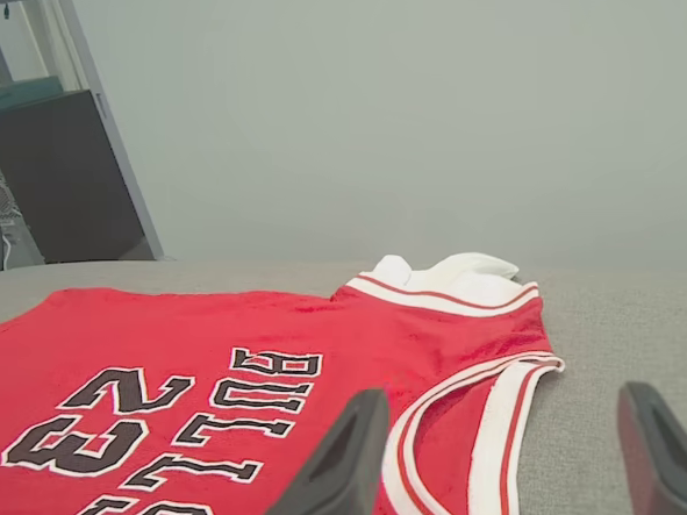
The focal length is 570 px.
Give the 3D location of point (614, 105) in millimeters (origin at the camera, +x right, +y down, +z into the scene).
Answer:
(314, -183, 634)

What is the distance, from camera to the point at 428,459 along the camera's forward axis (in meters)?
0.266

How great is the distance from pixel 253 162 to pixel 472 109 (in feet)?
1.038

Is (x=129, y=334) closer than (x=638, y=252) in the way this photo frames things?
Yes

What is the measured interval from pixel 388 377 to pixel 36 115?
120.6 cm

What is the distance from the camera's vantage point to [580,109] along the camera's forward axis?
65.3 centimetres

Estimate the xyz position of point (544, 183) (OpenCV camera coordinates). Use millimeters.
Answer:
(254, -98, 708)

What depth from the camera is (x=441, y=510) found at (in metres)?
0.227

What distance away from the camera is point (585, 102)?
25.48 inches

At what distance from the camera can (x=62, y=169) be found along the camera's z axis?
1.376 metres

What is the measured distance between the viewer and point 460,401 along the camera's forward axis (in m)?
0.297

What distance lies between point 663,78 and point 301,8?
0.433 metres

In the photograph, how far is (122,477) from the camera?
31.0 cm

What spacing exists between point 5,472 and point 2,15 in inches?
56.48

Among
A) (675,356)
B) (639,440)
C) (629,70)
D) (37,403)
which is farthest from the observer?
(629,70)

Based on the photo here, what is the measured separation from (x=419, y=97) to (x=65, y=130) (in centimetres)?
91.5

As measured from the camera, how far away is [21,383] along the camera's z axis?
432 millimetres

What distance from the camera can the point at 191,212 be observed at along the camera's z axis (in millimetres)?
928

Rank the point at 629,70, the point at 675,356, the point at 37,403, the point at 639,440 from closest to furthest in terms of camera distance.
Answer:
1. the point at 639,440
2. the point at 675,356
3. the point at 37,403
4. the point at 629,70

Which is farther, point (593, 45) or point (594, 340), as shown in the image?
point (593, 45)

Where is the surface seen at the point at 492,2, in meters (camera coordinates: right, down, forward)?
(0.166, -0.290, 0.647)

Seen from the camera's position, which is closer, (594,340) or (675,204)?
(594,340)

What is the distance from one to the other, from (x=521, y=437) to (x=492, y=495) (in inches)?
1.53
